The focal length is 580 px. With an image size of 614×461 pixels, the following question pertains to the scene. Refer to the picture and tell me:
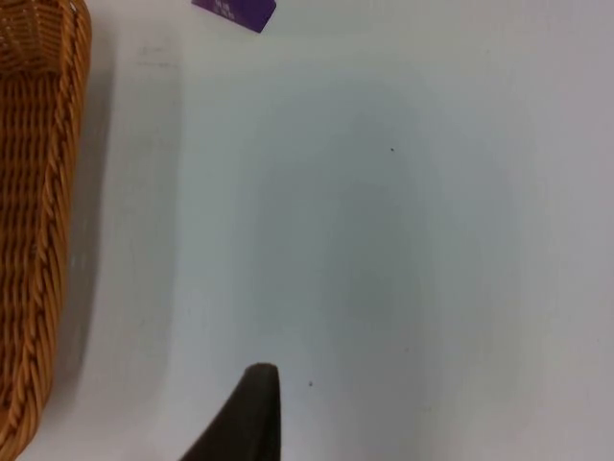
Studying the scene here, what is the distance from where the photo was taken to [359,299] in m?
0.376

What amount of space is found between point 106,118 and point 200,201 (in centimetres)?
9.3

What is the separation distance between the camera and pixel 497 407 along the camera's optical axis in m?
0.355

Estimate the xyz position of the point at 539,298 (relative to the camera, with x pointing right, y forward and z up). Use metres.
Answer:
(0.149, 0.375, -0.032)

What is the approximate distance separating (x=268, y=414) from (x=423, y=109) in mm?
357

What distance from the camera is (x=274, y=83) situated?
1.390 ft

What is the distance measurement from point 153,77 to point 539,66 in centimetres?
27.8

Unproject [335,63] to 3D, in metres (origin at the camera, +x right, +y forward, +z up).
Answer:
(0.021, 0.428, 0.134)

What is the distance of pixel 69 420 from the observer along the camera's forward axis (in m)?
0.355

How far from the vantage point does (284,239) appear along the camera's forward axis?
15.28 inches

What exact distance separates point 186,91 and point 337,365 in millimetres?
221

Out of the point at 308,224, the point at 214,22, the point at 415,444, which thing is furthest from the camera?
the point at 214,22

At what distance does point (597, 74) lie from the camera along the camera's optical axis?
424mm

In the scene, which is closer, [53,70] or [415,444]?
[415,444]

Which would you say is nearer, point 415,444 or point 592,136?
point 415,444

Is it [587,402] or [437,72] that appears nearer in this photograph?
[587,402]

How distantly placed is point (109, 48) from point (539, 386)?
14.76 inches

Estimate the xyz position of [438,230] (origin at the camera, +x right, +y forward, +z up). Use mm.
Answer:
(88, 389, 11)

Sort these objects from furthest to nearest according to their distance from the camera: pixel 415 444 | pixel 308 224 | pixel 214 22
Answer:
pixel 214 22
pixel 308 224
pixel 415 444

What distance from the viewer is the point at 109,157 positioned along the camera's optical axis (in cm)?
40.6

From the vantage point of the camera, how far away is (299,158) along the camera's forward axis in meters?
0.406

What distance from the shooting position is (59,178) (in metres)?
0.332

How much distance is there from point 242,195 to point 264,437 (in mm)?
319
